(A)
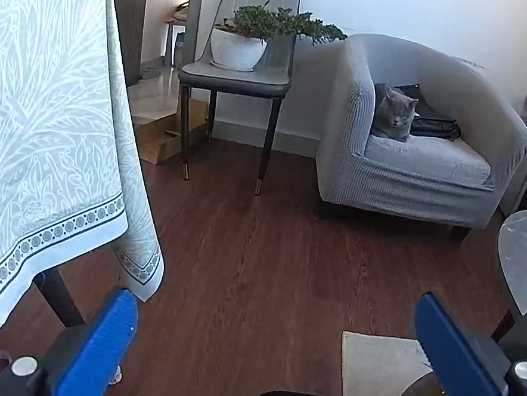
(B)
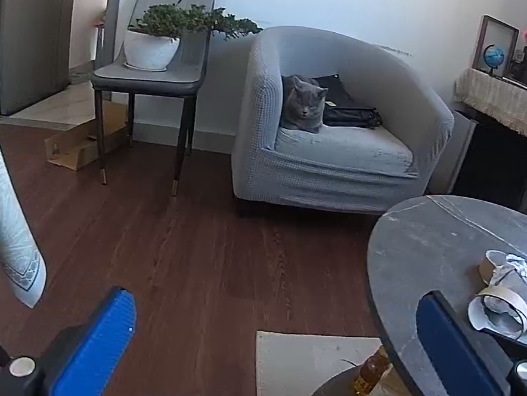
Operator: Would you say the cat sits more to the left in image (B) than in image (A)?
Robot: yes
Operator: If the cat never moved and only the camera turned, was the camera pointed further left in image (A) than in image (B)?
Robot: yes
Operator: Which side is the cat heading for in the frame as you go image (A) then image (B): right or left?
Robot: left
